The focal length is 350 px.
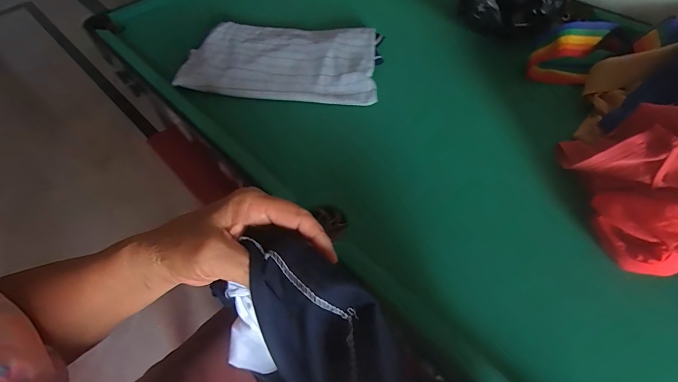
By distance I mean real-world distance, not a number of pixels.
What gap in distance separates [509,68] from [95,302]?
661 millimetres

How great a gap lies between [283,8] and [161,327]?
1034mm

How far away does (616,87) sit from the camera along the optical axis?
0.479m

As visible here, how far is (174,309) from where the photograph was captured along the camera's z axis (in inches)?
44.74

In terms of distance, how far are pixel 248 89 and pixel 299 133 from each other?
10.5 centimetres

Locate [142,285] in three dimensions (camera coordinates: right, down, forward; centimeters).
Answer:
(-14.9, 7.2, 27.7)

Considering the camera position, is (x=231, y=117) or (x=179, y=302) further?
(x=179, y=302)

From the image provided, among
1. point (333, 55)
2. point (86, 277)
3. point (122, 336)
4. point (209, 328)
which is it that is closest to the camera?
point (86, 277)

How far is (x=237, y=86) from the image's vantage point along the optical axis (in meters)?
0.563

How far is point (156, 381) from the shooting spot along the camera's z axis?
0.486 m

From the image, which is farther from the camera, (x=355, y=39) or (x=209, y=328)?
(x=355, y=39)

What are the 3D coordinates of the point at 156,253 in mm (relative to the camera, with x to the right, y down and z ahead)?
(-122, 42, 243)

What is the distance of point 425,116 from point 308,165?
0.654 ft

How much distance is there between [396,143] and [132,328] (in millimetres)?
1045

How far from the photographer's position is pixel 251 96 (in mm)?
562

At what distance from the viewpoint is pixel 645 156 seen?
0.348 meters

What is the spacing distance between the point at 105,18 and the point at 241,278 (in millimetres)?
775

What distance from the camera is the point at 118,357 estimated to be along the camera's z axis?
3.645 feet

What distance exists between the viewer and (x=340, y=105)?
547 mm

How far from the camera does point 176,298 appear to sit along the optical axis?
1125 millimetres

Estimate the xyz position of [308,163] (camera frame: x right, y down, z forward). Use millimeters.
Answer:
(-47, -42, 559)

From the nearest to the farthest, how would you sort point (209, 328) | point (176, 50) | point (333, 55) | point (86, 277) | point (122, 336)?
1. point (86, 277)
2. point (209, 328)
3. point (333, 55)
4. point (176, 50)
5. point (122, 336)

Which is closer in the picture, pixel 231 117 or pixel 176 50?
pixel 231 117
